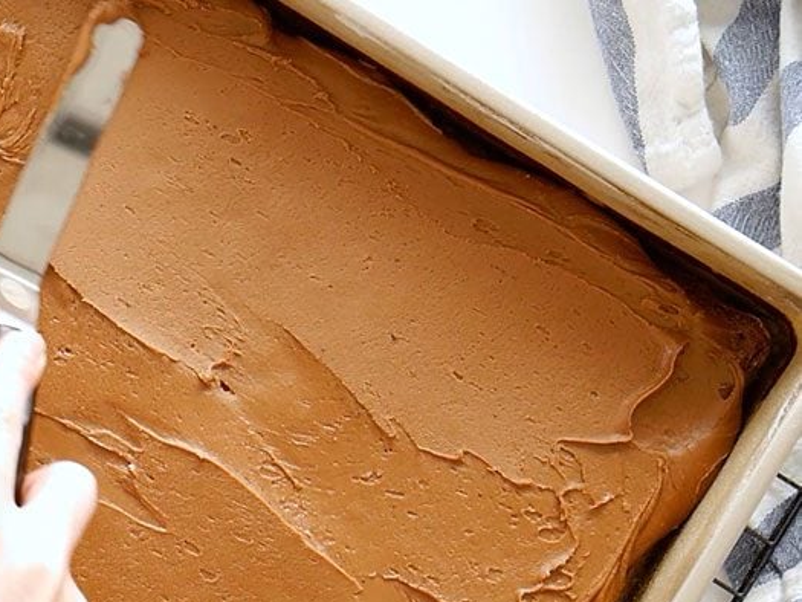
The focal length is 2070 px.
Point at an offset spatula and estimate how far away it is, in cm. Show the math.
Pixel: (57, 184)
Edge pixels: (16, 491), (121, 19)
Size in pixels = √((121 - 16)² + (491 - 19)²) = 484 px
True size ≈ 14.8 cm
Depth = focal length · true size / size in pixels = 2070 · 14.8 / 484 = 63.3 cm
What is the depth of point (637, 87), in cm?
68.5
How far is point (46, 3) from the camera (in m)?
0.643
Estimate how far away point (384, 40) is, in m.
0.615
